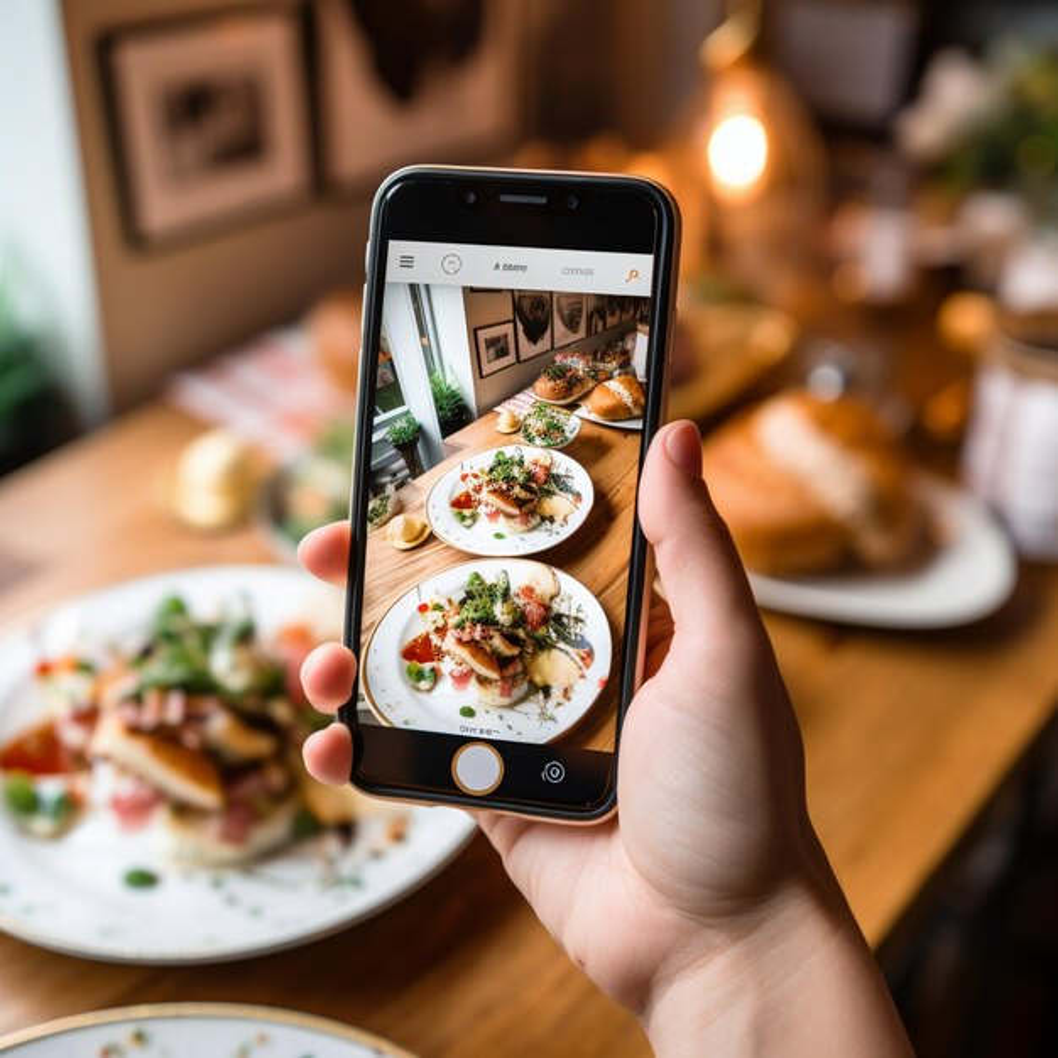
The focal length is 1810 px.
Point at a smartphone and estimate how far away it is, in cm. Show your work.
Position in the image: (502, 482)
Edge pixels: (482, 807), (528, 173)
Size in pixels = sqrt((528 - 482)**2 + (807 - 173)**2) = 636 px
Real size ~ 14.0 cm
Distance from the camera = focal length * real size / size in pixels = 1810 * 14.0 / 636 = 39.8 cm
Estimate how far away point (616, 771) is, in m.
0.40
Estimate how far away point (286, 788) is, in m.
0.47
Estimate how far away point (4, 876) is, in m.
0.44
